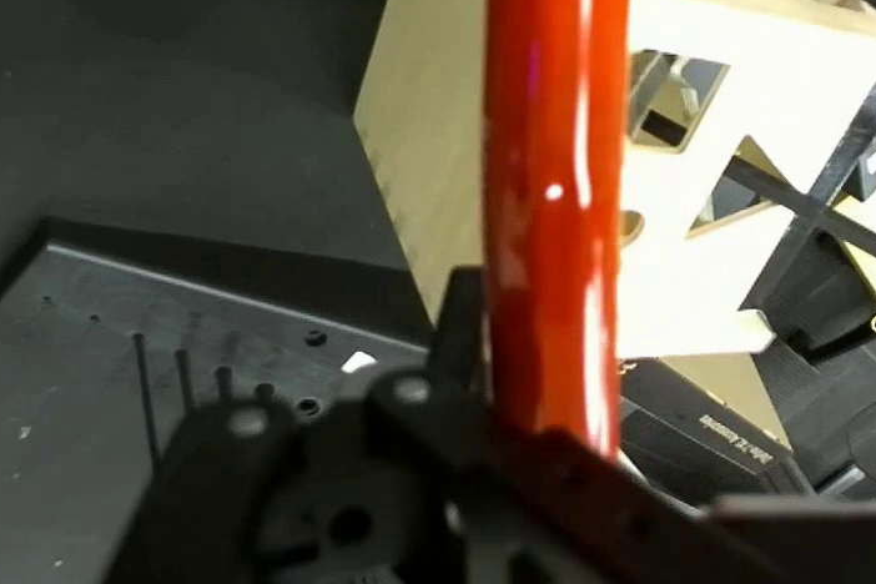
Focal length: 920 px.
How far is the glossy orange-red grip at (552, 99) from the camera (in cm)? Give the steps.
Real size ≈ 1.7 cm
Edge pixels: (485, 97), (624, 102)
Size in pixels = sqrt((624 - 485)^2 + (102 - 97)^2) = 139 px
Depth = focal length * real size / size in pixels = 920 * 1.7 / 139 = 11.3 cm
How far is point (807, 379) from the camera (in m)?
2.064
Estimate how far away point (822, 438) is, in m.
2.272
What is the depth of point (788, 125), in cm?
30.5
